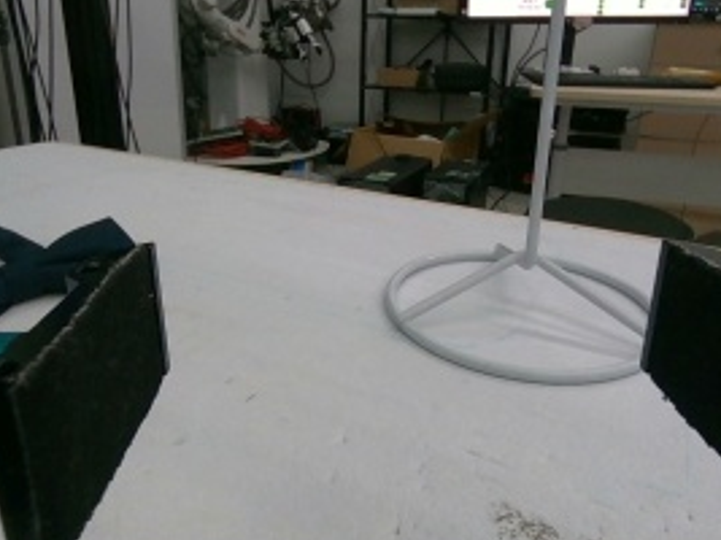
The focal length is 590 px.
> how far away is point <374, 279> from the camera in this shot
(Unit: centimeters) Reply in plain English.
Seen from the camera, point <374, 279> lies at a depth of 33.2 cm.
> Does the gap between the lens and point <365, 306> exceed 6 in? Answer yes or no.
Yes
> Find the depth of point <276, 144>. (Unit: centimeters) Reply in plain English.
Point <276, 144> is at a depth of 303.8 cm.
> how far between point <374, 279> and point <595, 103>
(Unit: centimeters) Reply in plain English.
The distance separating point <374, 279> and point <595, 103> is roughly 119.6 cm.
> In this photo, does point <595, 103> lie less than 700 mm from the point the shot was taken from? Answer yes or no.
No
